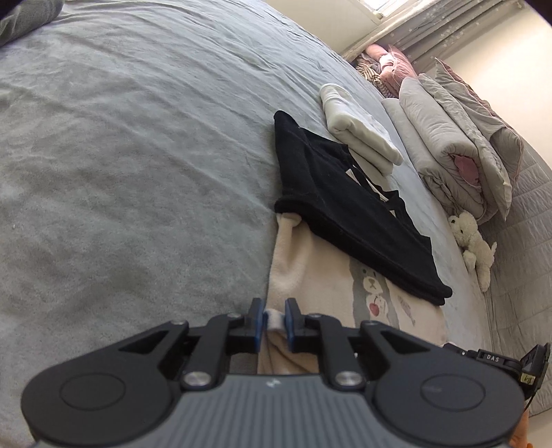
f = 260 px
Q1. What's the range from the camera to the folded white garment seen at x=355, y=124? I need it in millimeters. Answer in JSON.
A1. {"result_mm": 400}

Q2. Between the rolled grey duvet seen at x=448, y=145 and the white plush dog seen at x=473, y=244, what's the distance? I need it in millimeters. Answer in JSON.
A2. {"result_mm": 357}

Q3. Quick one: the spot at x=400, y=281 or the white plush dog seen at x=473, y=244, which is farther out from the camera? Answer in JSON.
A3. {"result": "white plush dog seen at x=473, y=244"}

Q4. Which sits further from the lens, the cream blanket seen at x=310, y=275 or the rolled grey duvet seen at x=448, y=145? Answer in JSON.
A4. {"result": "rolled grey duvet"}

Q5. How far from the cream blanket seen at x=310, y=275 is the folded black garment seen at x=345, y=214? I need it in millimeters. Answer in JSON.
A5. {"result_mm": 102}

